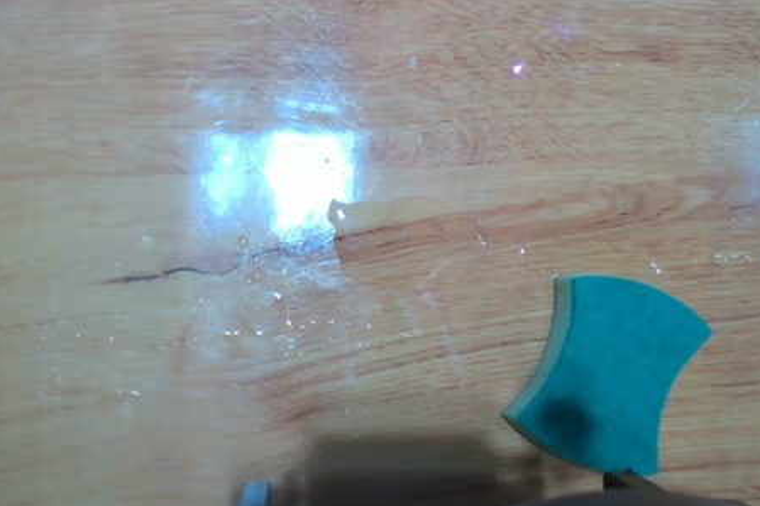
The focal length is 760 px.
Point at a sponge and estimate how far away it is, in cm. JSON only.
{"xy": [627, 337], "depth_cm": 39.5}
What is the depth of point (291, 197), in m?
0.425
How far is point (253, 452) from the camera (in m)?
0.429
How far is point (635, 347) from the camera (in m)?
0.395
